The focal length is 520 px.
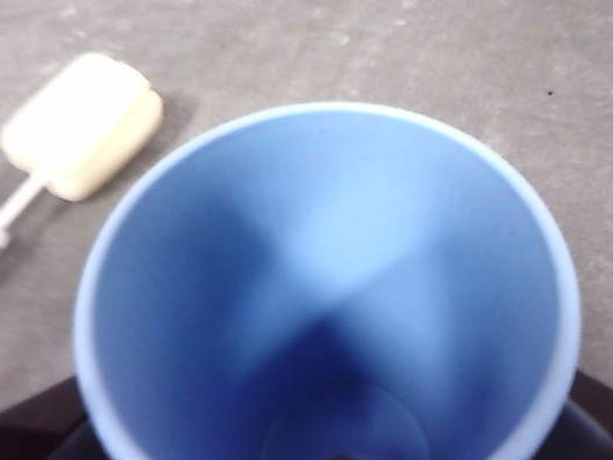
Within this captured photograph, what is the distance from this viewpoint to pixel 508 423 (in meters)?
0.07

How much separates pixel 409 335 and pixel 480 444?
72mm

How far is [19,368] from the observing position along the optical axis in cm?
23.8

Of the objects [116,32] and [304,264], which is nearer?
[304,264]

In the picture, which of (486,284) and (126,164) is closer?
(486,284)

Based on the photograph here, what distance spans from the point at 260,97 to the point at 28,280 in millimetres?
171

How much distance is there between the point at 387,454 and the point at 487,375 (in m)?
0.02

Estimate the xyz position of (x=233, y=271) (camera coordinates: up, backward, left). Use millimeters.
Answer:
(-9, -112, 15)

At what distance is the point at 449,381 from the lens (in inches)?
4.59

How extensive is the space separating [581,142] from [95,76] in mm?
267

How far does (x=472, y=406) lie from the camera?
100mm

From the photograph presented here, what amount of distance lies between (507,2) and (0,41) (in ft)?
1.29

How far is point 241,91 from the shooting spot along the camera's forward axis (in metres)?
0.35

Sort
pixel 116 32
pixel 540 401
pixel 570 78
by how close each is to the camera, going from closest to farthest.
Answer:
pixel 540 401 → pixel 570 78 → pixel 116 32

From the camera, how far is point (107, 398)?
6.6 centimetres

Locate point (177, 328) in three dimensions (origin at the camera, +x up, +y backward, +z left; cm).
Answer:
(-1.8, -9.8, 2.4)

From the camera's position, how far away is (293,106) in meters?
0.09

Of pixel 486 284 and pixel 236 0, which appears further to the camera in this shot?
pixel 236 0

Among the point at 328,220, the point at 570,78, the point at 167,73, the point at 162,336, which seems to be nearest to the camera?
the point at 162,336

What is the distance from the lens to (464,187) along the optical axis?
90 mm

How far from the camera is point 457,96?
1.035 ft

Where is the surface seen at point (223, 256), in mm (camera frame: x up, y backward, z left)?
(-5, -108, 17)

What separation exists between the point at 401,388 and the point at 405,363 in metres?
0.04
